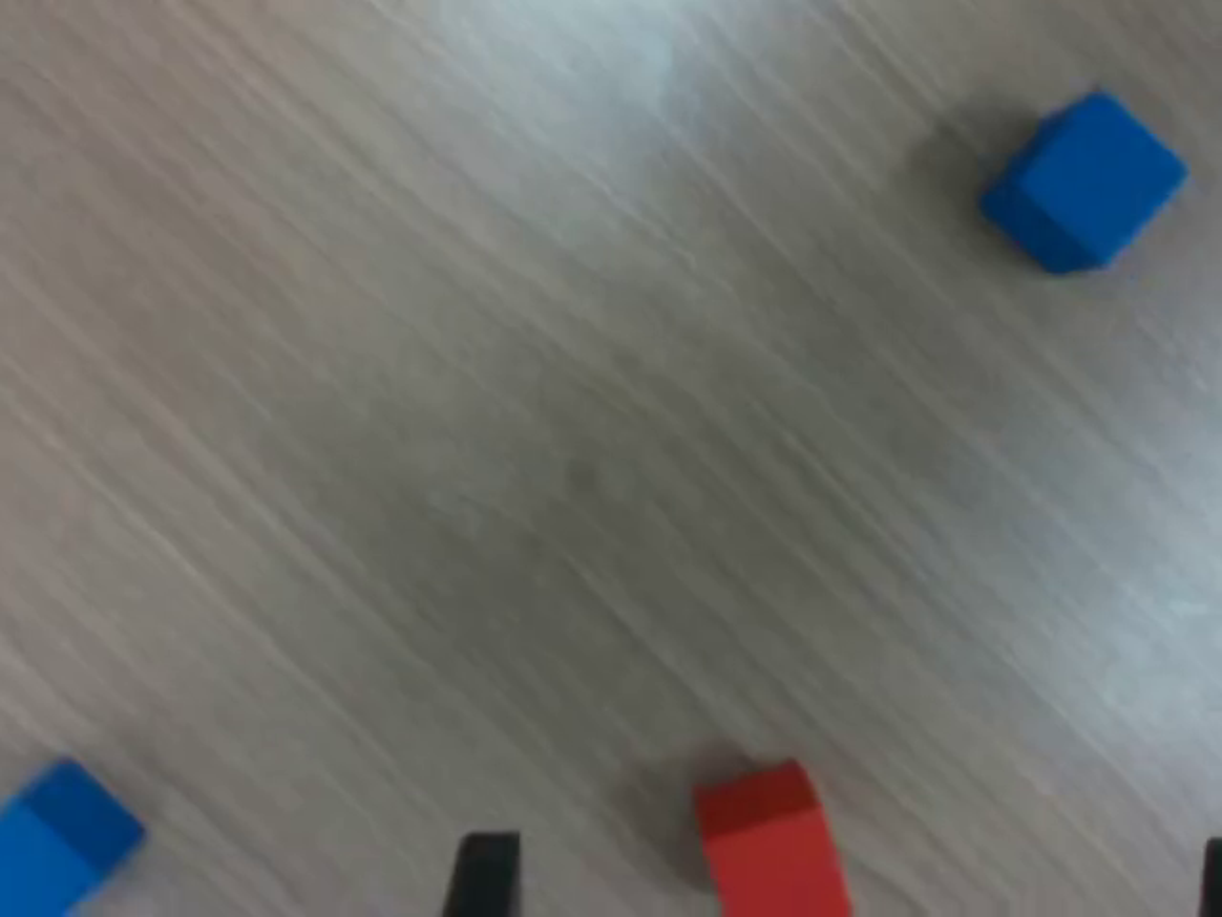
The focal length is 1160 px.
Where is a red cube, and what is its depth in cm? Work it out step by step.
Location: (768, 849)
Endpoints: (710, 870), (831, 834)
Apparent span = √((831 − 710)² + (870 − 834)²) = 126 px
Physical span ≈ 2.6 cm
Distance from the camera = focal length × physical span ÷ apparent span = 1160 × 2.6 ÷ 126 = 23.9 cm
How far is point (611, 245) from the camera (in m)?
0.255
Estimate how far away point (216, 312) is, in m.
0.255
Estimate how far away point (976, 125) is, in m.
0.254
